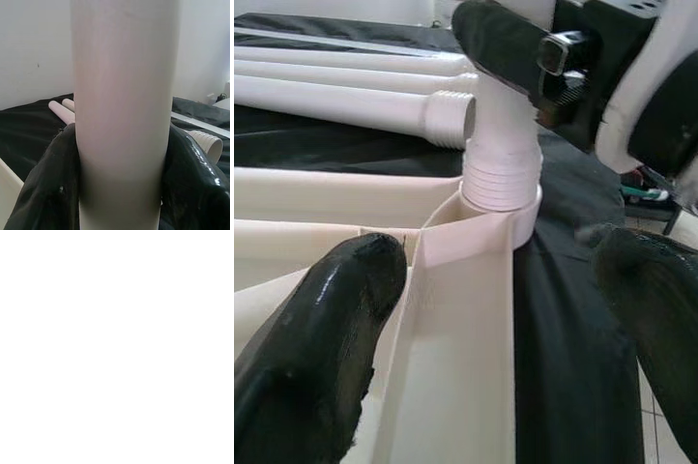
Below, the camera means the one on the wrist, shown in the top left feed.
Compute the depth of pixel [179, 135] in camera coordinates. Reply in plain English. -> 7 centimeters or so.
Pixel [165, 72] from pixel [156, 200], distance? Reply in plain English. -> 5 centimeters or so.
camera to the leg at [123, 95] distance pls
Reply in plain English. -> 6 centimeters from the camera.
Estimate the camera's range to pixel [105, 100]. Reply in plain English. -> About 6 centimeters from the camera.
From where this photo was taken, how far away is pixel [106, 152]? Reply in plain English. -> Somewhere near 6 centimeters.
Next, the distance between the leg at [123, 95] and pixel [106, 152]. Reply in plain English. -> Somewhere around 2 centimeters.
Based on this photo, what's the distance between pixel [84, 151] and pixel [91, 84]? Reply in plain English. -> About 2 centimeters.
